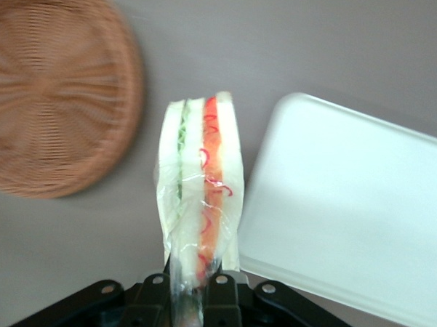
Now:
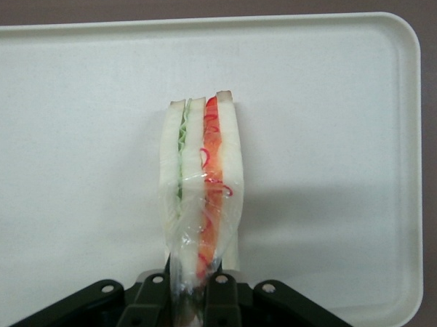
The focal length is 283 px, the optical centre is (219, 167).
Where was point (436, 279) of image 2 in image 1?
out of view
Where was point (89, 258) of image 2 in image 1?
[305, 232]
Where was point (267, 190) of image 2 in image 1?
[416, 238]
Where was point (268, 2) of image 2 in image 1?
out of view
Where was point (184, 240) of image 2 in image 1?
moved
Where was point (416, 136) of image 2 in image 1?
out of view
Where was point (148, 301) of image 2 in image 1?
on the gripper
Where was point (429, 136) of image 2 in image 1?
out of view
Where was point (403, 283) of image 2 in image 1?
out of view
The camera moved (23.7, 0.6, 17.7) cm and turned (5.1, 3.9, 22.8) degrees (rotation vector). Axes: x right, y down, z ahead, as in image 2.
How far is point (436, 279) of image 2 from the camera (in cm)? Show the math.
Match in image 1: out of view, so can't triangulate
Depth ≈ 24.8 cm
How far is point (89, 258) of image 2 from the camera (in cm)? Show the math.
Match in image 1: (305, 232)
Lens distortion: small
With the camera's turn undone = (305, 232) rotated by (-5.1, -3.9, -22.8) degrees = (309, 222)
Disparity in x = 309 - 89 = 220 px
Pixels from centre = 309 - 219 = 90 px
Depth = (focal length · move right - pixels from centre · move ahead) / disparity = (283 · 23.7 - 90 · 17.7) / 220 = (6707.1 - 1593) / 220 = 5114.1 / 220 = 23.2 cm
